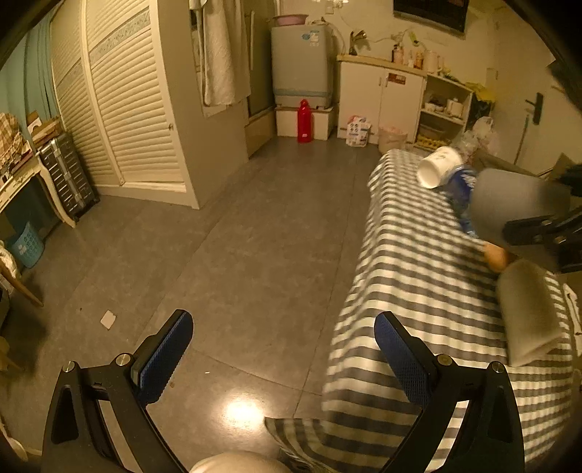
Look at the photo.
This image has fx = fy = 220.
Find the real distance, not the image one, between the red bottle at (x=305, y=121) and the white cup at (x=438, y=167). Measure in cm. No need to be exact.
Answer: 164 cm
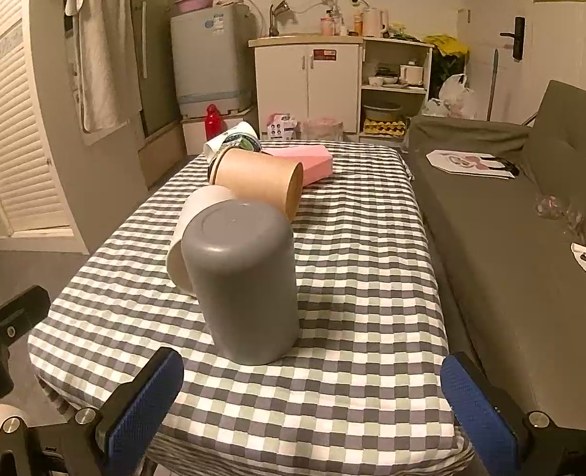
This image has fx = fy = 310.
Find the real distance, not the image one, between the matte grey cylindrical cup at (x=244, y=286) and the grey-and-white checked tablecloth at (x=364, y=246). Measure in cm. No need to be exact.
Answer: 18 cm
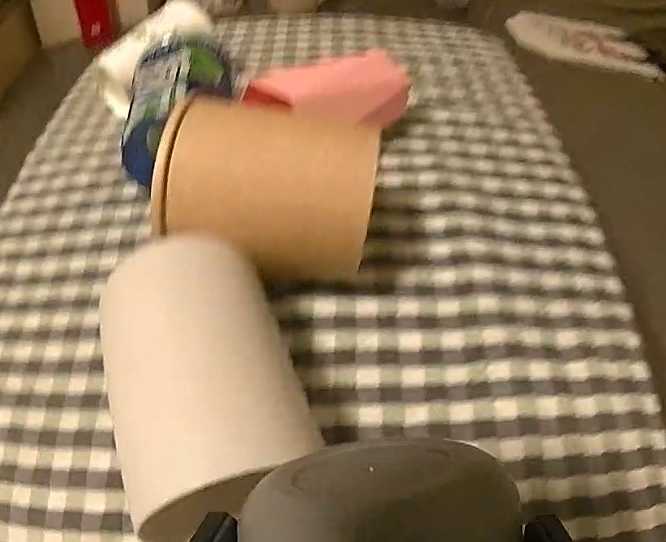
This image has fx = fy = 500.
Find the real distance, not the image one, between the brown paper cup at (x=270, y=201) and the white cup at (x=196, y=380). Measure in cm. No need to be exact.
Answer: 8 cm
